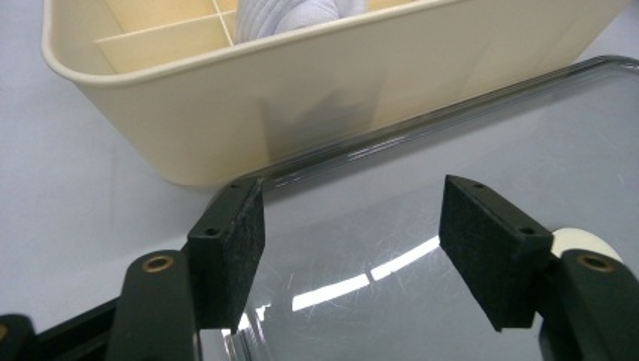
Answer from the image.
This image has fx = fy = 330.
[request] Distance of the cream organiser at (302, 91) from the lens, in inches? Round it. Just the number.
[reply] 5
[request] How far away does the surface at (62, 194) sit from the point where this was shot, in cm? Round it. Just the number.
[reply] 16
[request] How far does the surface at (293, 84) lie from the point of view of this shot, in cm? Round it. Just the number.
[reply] 13
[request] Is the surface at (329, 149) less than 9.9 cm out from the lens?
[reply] No.
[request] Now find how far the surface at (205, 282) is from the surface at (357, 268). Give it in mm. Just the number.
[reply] 90
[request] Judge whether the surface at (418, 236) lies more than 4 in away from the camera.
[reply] Yes.
